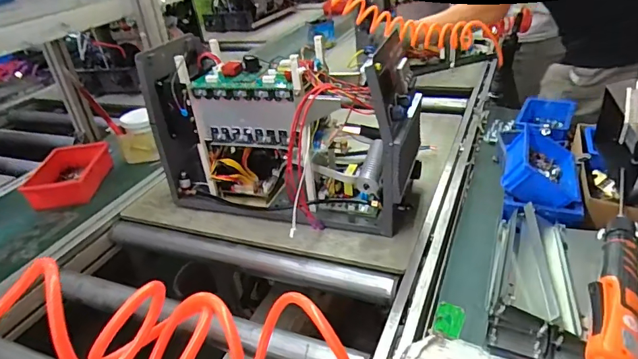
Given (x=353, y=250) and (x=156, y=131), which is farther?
(x=156, y=131)

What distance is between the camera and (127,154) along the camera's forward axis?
1102mm

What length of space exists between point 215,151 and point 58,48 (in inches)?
22.14

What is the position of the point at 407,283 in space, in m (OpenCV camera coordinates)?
(0.131, 0.154, 0.659)

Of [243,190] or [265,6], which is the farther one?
[265,6]

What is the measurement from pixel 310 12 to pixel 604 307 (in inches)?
98.54

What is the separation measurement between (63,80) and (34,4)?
221 millimetres

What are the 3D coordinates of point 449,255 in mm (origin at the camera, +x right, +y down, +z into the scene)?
(196, 114, 665)

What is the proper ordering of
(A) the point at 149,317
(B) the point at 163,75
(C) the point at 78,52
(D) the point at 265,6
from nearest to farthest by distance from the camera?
(A) the point at 149,317, (B) the point at 163,75, (C) the point at 78,52, (D) the point at 265,6

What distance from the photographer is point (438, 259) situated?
2.267 feet

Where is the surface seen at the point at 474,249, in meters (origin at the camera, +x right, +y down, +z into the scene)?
(0.236, 0.105, 0.674)

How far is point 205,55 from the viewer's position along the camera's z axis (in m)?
0.812

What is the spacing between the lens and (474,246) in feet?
2.225

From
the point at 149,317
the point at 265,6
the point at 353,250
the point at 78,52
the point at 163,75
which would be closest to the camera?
the point at 149,317

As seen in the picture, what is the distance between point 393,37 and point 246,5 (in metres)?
1.774

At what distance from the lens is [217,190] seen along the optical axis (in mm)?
894

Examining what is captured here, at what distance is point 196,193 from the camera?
0.908 meters

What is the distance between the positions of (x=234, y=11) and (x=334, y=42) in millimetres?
747

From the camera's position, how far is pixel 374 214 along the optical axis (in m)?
0.789

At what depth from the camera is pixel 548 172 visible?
2.293 ft

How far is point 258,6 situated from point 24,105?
122.5 cm

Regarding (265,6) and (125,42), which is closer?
(125,42)

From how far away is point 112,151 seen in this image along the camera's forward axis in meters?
1.105
